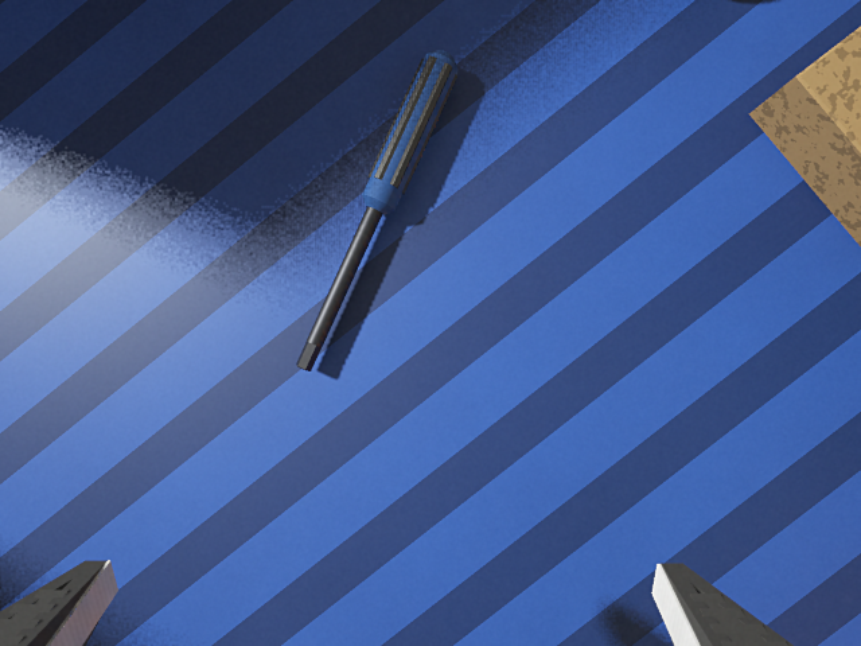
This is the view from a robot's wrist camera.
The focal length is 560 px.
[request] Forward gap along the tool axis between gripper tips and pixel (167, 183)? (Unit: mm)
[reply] 146
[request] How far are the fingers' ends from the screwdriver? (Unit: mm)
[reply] 140
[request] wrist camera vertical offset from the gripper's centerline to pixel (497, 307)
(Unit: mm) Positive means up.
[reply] 9
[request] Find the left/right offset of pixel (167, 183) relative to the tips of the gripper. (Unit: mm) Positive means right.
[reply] -97
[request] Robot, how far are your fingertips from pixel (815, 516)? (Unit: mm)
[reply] 179
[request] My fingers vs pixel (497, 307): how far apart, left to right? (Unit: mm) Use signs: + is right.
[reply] 32
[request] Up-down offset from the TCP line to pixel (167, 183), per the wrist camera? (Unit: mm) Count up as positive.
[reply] 52
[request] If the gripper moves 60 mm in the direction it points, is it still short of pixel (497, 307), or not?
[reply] yes
